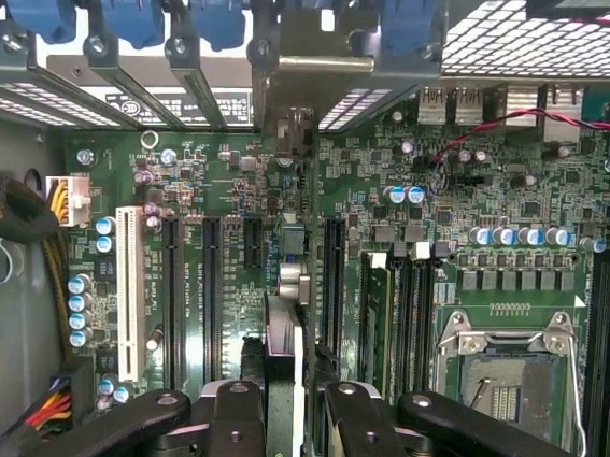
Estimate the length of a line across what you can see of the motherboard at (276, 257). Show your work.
Real size ~ 27.5 cm
Opposite edges: (70, 238), (590, 286)
Size in the image = sqrt((590 - 70)**2 + (286 - 238)**2) = 522 px
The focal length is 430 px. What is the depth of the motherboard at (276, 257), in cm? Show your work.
Depth = focal length * real size / size in the image = 430 * 27.5 / 522 = 22.7 cm
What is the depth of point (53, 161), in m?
0.213
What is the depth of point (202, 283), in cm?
21.8
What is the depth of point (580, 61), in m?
0.156
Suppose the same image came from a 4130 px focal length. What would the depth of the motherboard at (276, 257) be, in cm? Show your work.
Depth = focal length * real size / size in the image = 4130 * 27.5 / 522 = 217.6 cm
